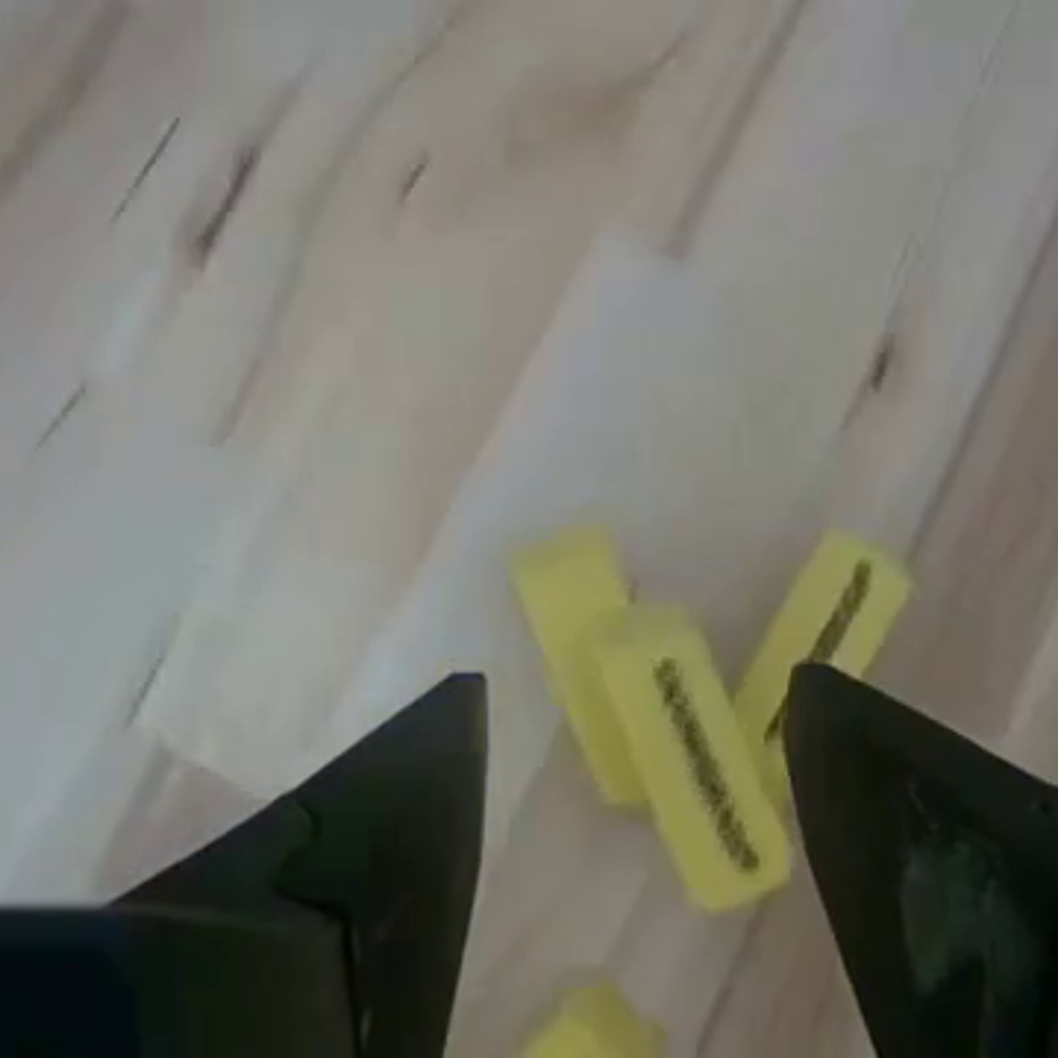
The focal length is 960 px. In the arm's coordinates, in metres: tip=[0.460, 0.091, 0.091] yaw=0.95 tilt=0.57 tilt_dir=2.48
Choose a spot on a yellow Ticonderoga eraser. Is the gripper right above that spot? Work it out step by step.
Yellow Ticonderoga eraser: pixel (715, 818)
Spot straight below the gripper: (607, 724)
Offset right in the image: about 0.020 m
Offset up in the image: about -0.018 m
Image right, in the arm's axes = (cos(yaw), sin(yaw)) = (cos(0.95), sin(0.95)) = (0.582, 0.813)
Image up, in the arm's axes = (-sin(yaw), cos(yaw)) = (-0.813, 0.582)
Move = offset right * image right + offset up * image up = 0.020 * (0.582, 0.813) + (-0.018) * (-0.813, 0.582) = (0.026, 0.006) m
Target = tip + move = (0.460, 0.091) + (0.026, 0.006) = (0.486, 0.097) m
Length of the move = sqrt(0.026^2 + 0.006^2) = 0.027 m
Lined up (within 0.02 m)? 0.027 >= 0.02, so no
